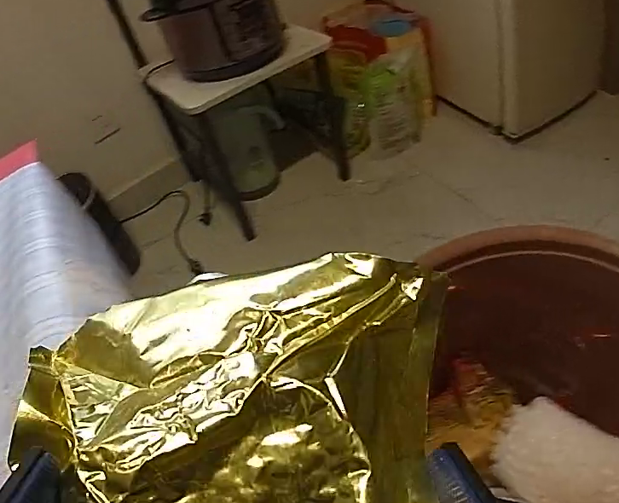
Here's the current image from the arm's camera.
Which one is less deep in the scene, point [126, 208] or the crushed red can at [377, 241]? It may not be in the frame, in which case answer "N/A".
N/A
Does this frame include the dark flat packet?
No
